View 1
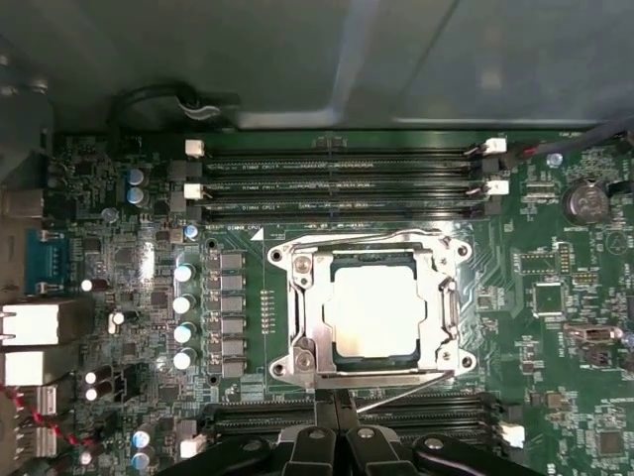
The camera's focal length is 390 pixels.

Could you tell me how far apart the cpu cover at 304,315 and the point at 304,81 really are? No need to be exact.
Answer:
Approx. 10 centimetres
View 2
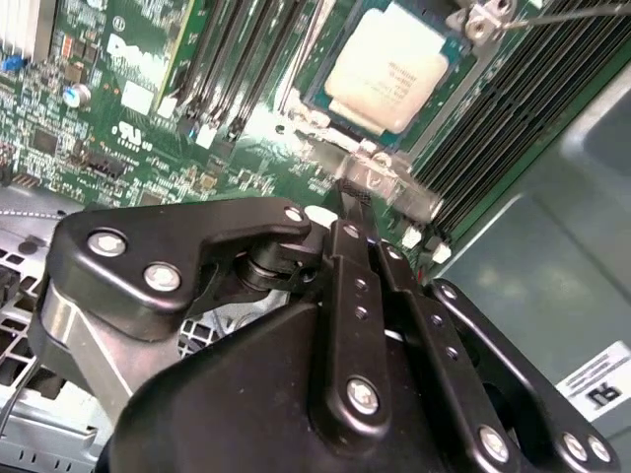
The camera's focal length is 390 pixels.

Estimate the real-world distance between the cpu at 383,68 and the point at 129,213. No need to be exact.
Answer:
Approx. 13 centimetres
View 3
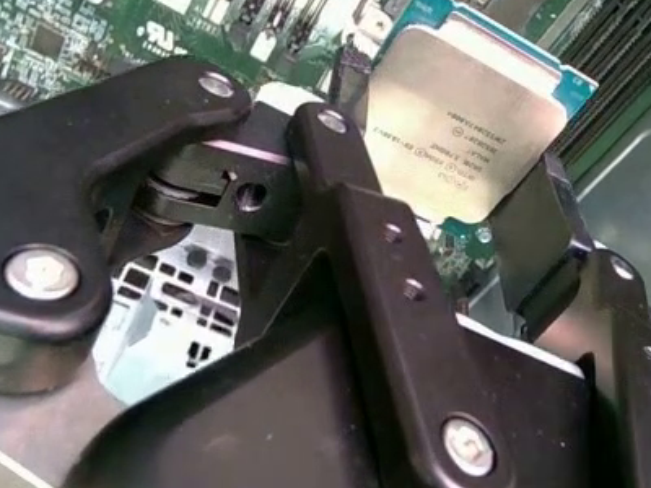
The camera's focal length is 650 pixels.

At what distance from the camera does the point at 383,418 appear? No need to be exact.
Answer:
Approx. 7 centimetres
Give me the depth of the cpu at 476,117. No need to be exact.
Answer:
Approx. 14 centimetres
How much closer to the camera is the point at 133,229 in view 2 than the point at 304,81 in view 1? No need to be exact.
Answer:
8 centimetres
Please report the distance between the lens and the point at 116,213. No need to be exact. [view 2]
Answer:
Approx. 8 centimetres
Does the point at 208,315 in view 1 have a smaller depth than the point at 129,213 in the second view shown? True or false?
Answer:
False
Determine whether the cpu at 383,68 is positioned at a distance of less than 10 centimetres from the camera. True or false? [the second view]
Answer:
False
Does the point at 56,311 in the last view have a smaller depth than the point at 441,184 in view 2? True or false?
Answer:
True
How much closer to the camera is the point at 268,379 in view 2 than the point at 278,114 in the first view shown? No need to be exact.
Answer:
12 centimetres
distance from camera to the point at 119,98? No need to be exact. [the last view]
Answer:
Approx. 9 centimetres
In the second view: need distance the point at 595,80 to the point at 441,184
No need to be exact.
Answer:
Approx. 8 centimetres
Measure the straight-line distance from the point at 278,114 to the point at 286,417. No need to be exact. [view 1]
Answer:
Approx. 15 centimetres
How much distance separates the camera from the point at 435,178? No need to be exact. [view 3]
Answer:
Approx. 15 centimetres
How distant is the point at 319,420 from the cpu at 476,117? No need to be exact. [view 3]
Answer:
Approx. 9 centimetres
